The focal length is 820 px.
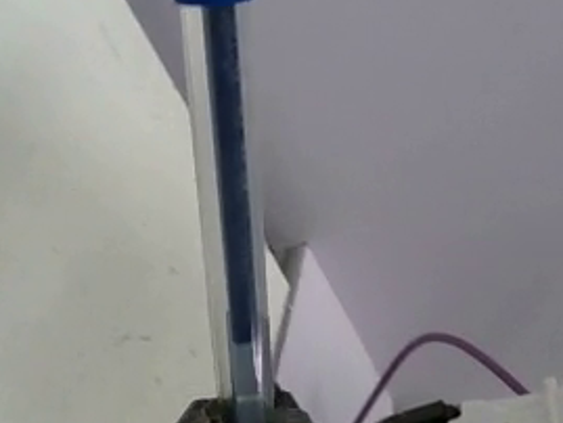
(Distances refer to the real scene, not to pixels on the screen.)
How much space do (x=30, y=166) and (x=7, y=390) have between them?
128 millimetres

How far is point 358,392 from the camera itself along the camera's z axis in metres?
0.788

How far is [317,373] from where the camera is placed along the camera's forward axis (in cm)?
70.4

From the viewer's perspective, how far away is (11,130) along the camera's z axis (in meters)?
0.436

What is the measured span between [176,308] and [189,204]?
9.3 cm

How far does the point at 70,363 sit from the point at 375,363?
19.26 inches

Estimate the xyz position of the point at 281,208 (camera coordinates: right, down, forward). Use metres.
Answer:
(0.000, -0.001, 0.755)

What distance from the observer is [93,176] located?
491 millimetres

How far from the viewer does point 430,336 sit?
0.799m

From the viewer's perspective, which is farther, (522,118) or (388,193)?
(388,193)

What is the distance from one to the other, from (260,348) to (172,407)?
382mm

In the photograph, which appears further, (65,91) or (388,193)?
(388,193)

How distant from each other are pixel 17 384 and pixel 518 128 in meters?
0.471

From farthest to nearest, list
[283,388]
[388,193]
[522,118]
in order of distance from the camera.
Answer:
[388,193] > [522,118] > [283,388]

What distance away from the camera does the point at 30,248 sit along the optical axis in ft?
1.370

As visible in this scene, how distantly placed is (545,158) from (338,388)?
26.8cm

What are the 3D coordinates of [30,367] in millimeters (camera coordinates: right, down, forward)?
(-120, 74, 386)

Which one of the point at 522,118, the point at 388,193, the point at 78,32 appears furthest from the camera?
the point at 388,193

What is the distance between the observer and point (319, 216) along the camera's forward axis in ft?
2.485

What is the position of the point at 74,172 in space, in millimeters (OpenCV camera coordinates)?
(-118, -21, 476)

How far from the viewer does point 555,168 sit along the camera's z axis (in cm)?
70.6

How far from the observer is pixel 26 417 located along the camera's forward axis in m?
0.372
